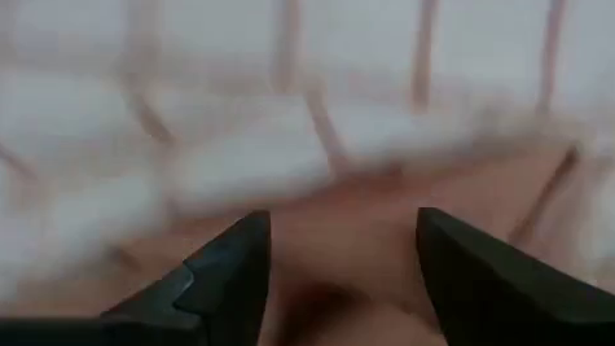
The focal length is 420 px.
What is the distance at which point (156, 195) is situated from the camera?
0.554ft

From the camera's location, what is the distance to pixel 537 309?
0.202ft

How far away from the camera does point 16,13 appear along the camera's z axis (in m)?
0.158

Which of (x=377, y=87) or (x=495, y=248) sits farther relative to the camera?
(x=377, y=87)

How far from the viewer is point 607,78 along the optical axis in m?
0.183

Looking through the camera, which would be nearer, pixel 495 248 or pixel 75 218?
pixel 495 248

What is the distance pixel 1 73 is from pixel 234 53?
90mm

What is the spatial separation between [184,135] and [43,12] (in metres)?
0.071

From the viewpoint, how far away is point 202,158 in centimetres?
17.0

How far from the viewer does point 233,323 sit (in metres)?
0.074

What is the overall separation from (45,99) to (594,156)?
0.761 feet

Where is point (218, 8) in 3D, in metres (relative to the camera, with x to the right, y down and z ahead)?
(-0.036, -0.066, 0.165)

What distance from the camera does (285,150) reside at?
0.566 ft

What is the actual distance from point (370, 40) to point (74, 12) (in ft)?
0.386

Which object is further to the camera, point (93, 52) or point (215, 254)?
point (93, 52)

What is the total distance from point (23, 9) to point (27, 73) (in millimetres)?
24

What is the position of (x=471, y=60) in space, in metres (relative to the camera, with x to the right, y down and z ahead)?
(0.070, -0.048, 0.176)

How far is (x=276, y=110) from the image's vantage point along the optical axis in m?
0.171

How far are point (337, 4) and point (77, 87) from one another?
109mm

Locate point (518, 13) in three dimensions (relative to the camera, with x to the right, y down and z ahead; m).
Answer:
(0.090, -0.068, 0.176)

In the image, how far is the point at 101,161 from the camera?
166 mm
